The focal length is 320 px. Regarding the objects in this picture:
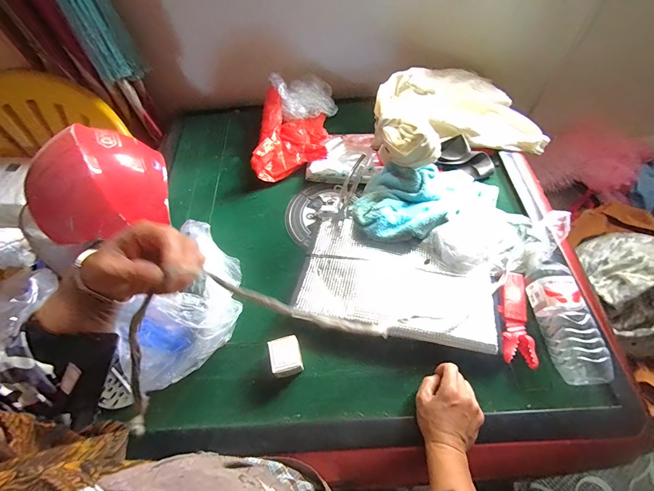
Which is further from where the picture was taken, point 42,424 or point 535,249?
point 535,249

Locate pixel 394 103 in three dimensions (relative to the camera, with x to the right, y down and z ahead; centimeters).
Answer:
(14.9, -31.0, 70.1)

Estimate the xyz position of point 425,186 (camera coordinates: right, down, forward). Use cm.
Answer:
(18.4, -11.0, 59.5)

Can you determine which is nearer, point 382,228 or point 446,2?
point 382,228

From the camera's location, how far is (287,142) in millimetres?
759

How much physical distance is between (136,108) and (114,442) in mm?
782

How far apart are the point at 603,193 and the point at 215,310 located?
119.8 centimetres

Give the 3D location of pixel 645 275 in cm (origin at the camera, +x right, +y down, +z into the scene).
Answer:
(72.3, 6.8, 72.6)

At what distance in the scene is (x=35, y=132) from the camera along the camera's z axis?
856 millimetres

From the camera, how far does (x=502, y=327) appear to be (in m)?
0.508

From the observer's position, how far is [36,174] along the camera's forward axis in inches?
20.82

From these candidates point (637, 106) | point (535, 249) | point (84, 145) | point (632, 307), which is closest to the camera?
point (84, 145)

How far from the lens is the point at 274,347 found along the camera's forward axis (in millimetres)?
494

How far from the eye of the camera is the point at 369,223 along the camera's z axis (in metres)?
0.583

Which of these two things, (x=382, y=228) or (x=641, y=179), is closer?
(x=382, y=228)

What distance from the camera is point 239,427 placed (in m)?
0.469

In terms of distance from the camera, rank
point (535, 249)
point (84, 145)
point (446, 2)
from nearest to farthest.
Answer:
point (84, 145) → point (535, 249) → point (446, 2)

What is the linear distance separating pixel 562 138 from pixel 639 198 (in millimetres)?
294

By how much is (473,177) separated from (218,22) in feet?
2.407

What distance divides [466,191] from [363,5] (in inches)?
22.12

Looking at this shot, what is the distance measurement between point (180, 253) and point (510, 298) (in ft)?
1.684

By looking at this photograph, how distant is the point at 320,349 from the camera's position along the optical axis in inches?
21.14

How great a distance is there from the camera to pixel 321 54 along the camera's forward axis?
34.43 inches
